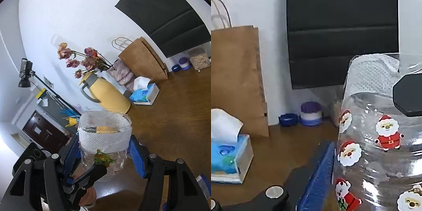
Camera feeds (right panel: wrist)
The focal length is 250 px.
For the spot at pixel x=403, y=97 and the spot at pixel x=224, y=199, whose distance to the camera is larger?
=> spot at pixel x=224, y=199
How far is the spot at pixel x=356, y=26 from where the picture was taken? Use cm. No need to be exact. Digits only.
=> 51
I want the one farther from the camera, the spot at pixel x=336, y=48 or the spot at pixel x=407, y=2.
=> spot at pixel x=407, y=2
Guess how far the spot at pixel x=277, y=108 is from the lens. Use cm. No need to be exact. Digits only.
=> 67
